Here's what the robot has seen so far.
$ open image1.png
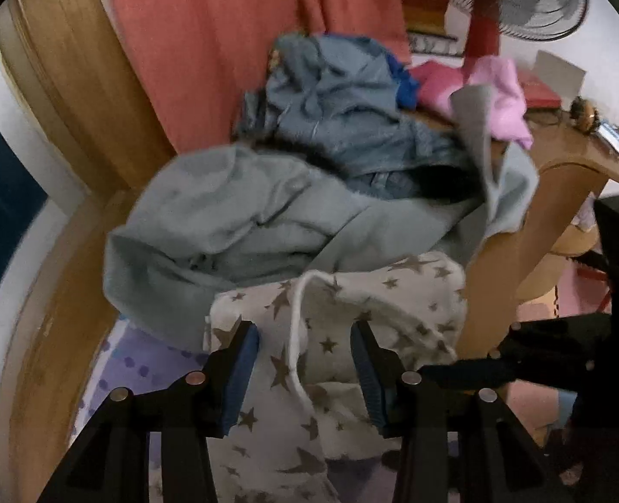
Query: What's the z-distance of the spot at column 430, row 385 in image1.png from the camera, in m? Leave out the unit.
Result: 0.069
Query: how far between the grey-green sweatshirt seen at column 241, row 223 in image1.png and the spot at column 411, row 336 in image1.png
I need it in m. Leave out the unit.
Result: 0.139
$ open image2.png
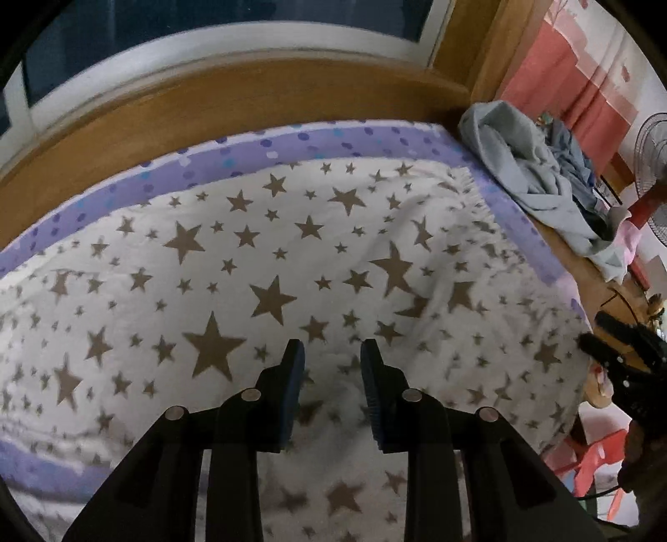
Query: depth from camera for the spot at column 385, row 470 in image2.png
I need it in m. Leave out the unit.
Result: 0.107
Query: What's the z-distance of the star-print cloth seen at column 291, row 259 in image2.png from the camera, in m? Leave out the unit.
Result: 0.156
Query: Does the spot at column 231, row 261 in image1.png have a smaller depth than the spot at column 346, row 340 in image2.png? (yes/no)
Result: No.
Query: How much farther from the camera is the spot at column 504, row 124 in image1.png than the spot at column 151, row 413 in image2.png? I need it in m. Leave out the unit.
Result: 0.183
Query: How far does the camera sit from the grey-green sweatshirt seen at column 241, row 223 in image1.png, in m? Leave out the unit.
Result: 0.191
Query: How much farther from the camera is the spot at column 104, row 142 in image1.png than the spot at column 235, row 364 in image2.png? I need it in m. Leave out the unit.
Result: 0.086
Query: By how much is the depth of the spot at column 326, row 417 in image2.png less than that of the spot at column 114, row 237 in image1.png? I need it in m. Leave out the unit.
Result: 0.046
